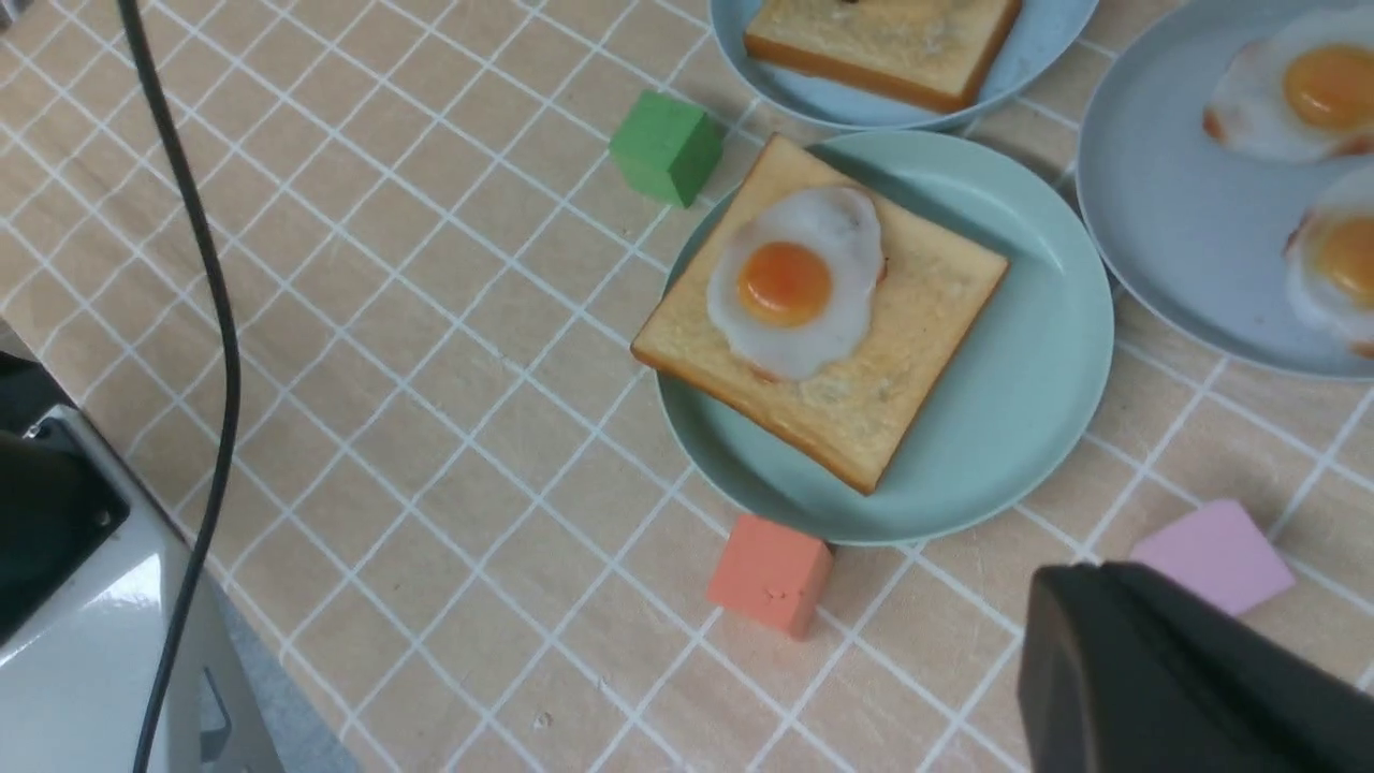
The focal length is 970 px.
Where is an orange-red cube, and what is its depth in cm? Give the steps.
Position in the image: (775, 559)
Opposite edges: (753, 619), (790, 531)
Size in the image = sqrt((790 - 753)^2 + (619 - 531)^2) = 95 px
Real size: about 3.5 cm
Distance = focal length * real size / size in the image = 970 * 3.5 / 95 = 35.7 cm
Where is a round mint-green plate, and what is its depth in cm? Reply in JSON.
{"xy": [1009, 409], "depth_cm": 39.5}
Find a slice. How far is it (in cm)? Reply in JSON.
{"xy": [842, 414], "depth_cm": 39.2}
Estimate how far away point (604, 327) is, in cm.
45.6
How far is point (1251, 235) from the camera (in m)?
0.40
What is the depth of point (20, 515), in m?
0.44
